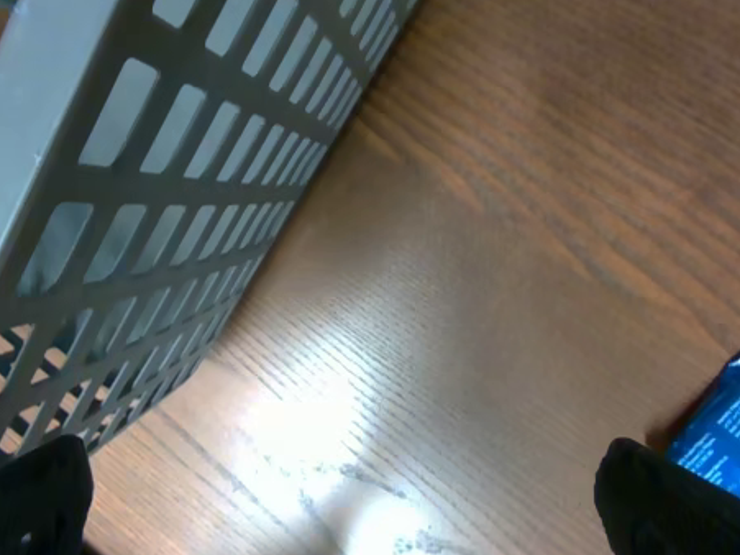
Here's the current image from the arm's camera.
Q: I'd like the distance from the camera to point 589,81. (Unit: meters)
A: 0.313
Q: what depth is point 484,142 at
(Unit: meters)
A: 0.328
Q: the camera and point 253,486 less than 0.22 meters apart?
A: no
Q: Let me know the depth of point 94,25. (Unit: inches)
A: 3.5
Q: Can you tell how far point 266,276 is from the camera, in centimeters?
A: 36.4
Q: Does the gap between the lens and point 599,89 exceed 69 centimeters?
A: no
